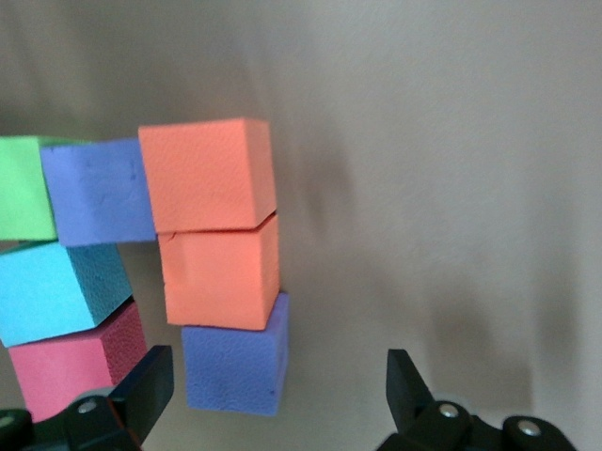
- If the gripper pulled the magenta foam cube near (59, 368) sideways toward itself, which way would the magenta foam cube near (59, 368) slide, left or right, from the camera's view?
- right
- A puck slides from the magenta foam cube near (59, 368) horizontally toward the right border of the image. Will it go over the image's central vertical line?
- yes
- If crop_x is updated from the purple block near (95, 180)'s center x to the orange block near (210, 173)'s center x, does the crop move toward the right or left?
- right
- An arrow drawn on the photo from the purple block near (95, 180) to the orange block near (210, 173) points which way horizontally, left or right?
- right
